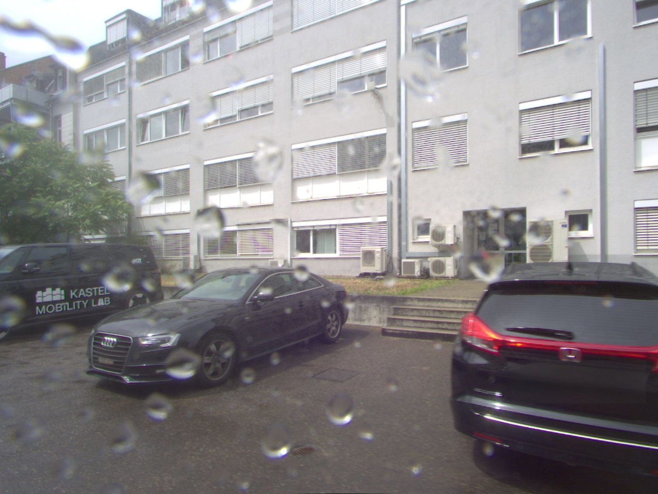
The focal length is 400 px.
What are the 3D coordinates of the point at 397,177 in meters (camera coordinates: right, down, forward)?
(2.46, -2.38, 14.29)

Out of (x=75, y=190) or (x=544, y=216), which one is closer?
(x=544, y=216)

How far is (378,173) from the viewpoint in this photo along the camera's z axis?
14.9 metres

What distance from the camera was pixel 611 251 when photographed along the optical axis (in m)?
10.9

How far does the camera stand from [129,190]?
22.8 meters

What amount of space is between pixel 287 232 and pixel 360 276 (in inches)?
168

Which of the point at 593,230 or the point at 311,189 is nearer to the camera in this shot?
the point at 593,230

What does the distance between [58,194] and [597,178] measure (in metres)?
21.0

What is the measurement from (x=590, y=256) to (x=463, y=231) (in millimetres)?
3612

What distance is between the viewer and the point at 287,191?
16916 millimetres

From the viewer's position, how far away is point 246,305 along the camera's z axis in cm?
564

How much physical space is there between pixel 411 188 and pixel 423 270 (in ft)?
9.24

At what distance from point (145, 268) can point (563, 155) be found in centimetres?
1201

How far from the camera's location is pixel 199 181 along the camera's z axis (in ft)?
65.1

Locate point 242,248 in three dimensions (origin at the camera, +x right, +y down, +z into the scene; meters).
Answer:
(-3.92, 0.09, 18.43)

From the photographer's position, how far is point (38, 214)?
56.1 feet

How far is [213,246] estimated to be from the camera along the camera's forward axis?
2097 cm

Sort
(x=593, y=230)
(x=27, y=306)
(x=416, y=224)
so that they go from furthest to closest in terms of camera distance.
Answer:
(x=416, y=224), (x=593, y=230), (x=27, y=306)

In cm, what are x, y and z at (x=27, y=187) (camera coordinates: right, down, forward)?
(-1331, -252, 1833)

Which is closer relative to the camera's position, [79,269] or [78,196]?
[79,269]

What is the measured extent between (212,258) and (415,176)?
34.1ft

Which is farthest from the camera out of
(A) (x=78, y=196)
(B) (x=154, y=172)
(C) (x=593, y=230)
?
(B) (x=154, y=172)

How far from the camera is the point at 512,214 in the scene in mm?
14934
